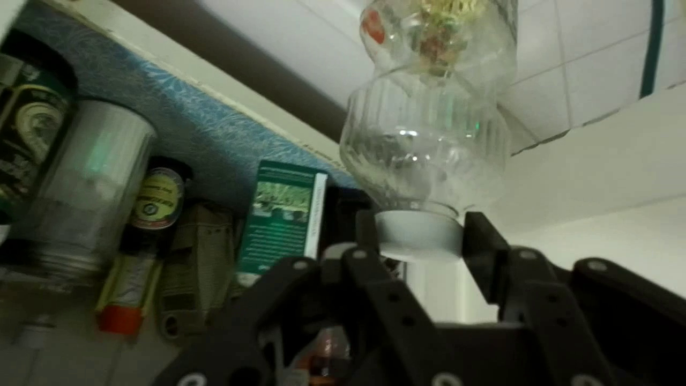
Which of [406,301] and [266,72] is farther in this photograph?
[266,72]

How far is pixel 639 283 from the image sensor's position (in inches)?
4.32

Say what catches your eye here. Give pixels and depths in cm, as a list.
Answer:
- white cap [419,231]: 15.6 cm
- pale cylindrical jar [97,171]: 30.5 cm
- shelf liner [214,123]: 33.7 cm

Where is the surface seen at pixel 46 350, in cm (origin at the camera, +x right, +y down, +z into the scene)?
(-33.3, 17.4, 43.8)

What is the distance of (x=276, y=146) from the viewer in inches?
14.22

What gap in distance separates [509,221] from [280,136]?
224 mm

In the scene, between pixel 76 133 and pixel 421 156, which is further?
pixel 76 133

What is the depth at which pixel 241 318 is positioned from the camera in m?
0.10

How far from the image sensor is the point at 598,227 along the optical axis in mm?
304

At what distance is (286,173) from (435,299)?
21.8 centimetres

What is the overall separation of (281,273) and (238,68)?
0.35 metres

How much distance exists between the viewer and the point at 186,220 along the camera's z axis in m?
0.49

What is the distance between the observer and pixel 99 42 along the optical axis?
0.26 m

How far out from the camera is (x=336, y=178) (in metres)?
0.41

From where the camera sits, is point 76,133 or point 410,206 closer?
point 410,206

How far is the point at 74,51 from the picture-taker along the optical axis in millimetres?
269

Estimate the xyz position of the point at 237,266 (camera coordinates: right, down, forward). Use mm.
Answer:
(-95, 63, 346)

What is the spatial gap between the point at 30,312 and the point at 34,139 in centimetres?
25.2
